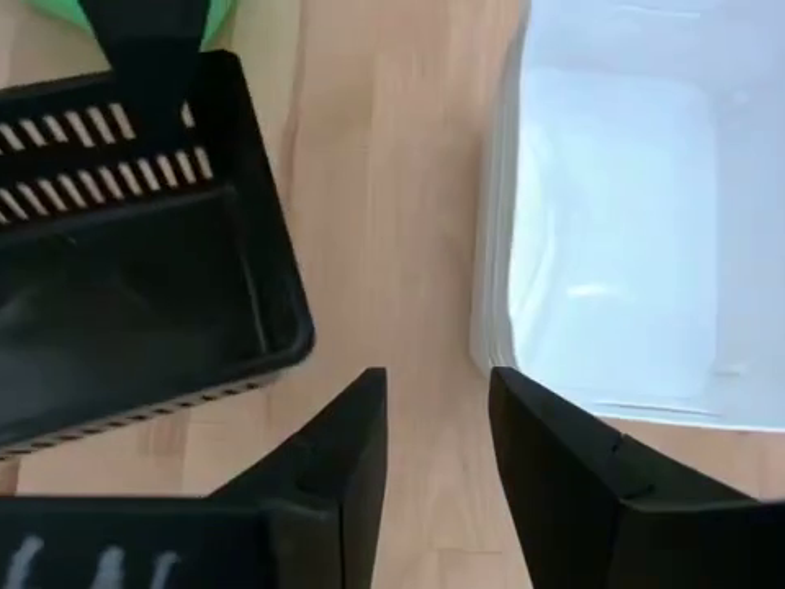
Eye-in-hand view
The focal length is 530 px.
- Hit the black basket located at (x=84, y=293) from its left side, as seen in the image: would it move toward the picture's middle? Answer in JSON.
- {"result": "yes"}
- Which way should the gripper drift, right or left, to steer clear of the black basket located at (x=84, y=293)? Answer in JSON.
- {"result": "right"}
